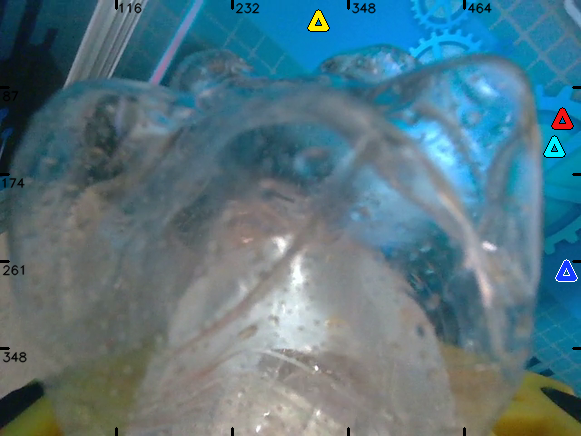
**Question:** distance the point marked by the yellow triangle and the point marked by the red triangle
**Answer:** 36.6 centimeters.

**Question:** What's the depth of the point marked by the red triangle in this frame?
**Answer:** 48.8 centimeters.

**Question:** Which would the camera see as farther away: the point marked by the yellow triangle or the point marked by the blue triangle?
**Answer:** The point marked by the blue triangle.

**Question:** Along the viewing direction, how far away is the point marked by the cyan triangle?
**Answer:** 50.6 centimeters.

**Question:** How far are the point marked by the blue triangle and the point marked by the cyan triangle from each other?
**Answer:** 22.7 centimeters.

